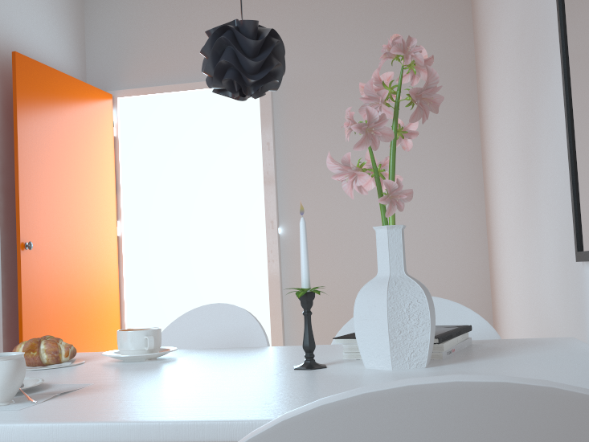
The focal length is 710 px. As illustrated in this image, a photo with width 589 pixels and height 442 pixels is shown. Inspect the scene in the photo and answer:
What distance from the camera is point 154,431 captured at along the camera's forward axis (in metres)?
0.83

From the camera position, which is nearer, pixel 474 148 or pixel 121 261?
pixel 474 148

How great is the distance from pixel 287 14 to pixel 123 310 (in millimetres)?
1920

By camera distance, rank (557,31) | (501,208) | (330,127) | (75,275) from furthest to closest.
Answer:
1. (330,127)
2. (75,275)
3. (501,208)
4. (557,31)

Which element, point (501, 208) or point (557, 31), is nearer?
point (557, 31)

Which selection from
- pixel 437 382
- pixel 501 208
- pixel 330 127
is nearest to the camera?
pixel 437 382

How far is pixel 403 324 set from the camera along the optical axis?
1.16 meters

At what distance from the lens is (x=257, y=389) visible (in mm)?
1041

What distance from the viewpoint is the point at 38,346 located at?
4.77 feet

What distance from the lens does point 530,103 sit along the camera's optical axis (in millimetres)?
2092

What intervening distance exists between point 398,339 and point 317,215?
2.78 metres

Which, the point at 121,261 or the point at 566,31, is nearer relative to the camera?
the point at 566,31

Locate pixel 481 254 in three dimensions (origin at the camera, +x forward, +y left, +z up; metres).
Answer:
(3.76, -0.99, -0.18)

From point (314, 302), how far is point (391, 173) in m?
2.72

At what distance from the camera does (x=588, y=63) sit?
52.7 inches

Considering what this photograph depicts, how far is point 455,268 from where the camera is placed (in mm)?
3776

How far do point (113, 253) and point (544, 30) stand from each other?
2835mm

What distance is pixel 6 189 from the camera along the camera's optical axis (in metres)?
3.33

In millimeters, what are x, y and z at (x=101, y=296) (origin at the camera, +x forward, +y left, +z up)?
(3859, 1048, -413)

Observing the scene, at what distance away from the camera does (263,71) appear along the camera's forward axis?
4.61 feet

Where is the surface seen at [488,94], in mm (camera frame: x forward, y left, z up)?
(3272, -886, 579)

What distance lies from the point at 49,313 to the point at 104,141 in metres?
1.09

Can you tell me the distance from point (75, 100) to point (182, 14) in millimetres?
856
